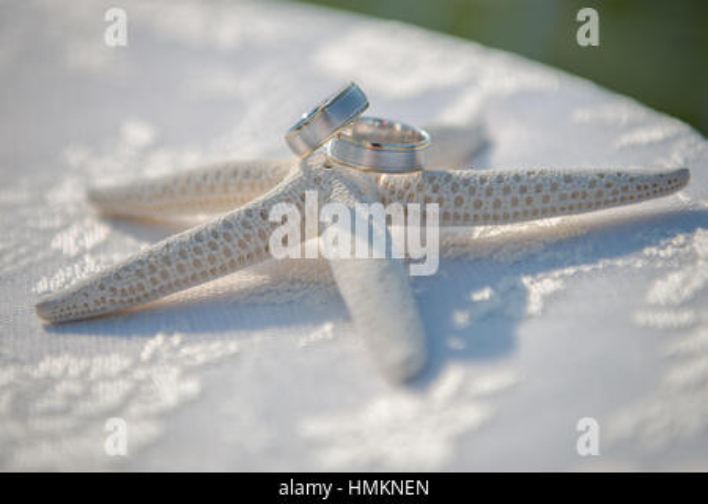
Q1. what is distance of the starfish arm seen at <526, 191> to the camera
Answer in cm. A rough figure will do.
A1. About 22 centimetres.

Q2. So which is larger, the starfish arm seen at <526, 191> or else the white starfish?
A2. Probably the white starfish.

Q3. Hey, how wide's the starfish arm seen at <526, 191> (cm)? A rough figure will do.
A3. About 1 centimetre, judging by the image.

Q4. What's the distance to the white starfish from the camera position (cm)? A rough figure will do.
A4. Roughly 22 centimetres from the viewpoint.

